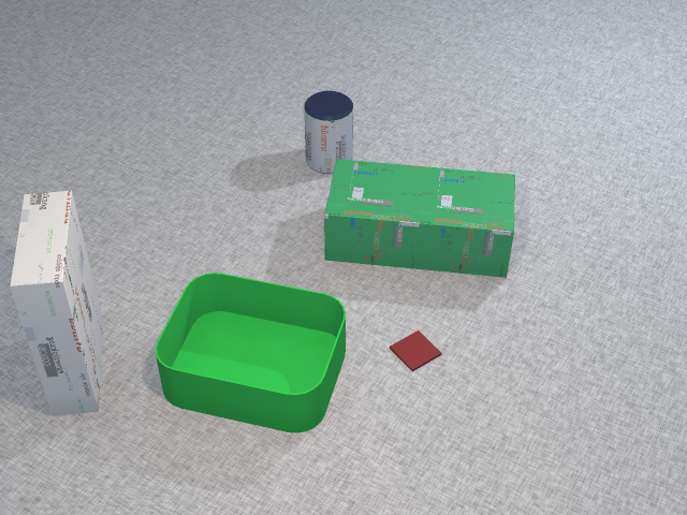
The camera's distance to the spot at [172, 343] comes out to 1.3 meters.
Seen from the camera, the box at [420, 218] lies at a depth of 1.4 meters.
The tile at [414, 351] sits 1.3 meters from the camera.
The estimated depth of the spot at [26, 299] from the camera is 1.1 meters.
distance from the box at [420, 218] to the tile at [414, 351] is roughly 0.2 meters
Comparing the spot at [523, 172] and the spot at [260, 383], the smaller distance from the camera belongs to the spot at [260, 383].
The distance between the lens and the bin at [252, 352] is 1.3 meters.
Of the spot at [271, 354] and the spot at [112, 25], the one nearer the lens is the spot at [271, 354].
